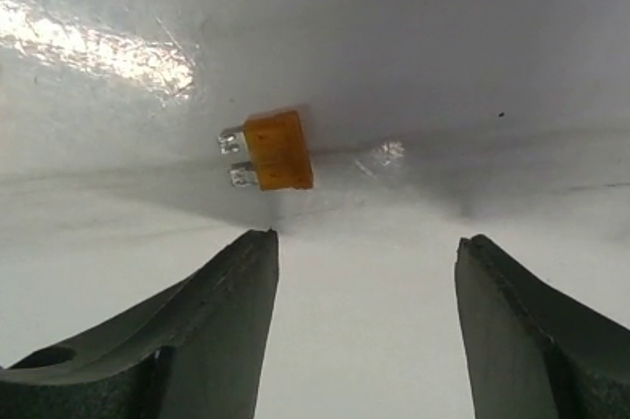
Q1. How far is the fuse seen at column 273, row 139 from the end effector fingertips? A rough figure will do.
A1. 3 cm

